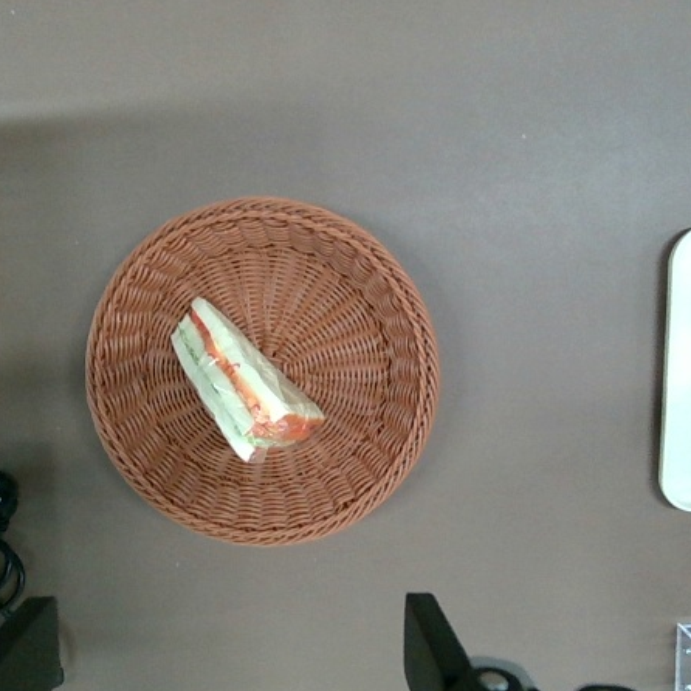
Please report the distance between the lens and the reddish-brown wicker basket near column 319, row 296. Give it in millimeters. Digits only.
524

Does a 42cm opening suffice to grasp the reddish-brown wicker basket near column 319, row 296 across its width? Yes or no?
Yes

